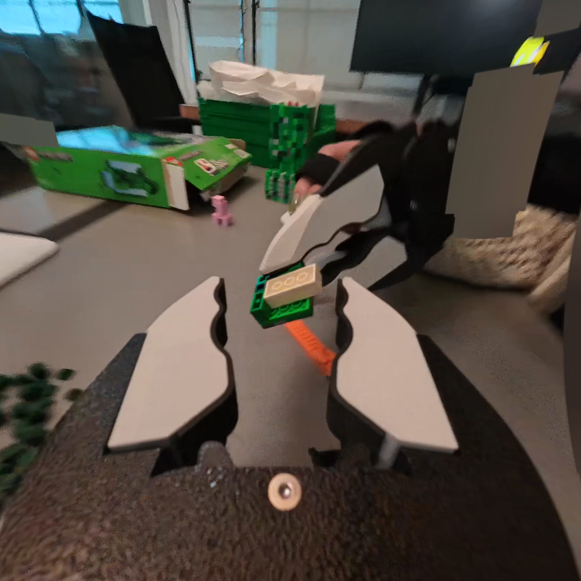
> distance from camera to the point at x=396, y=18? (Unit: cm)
218.8 centimetres
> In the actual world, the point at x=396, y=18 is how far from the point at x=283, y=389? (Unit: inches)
118.6 inches
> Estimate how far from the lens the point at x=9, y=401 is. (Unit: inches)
7.0 inches
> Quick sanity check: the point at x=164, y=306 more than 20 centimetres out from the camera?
yes
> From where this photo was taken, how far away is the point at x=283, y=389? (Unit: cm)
20.0 centimetres
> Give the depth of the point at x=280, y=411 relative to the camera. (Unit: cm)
18.6 centimetres
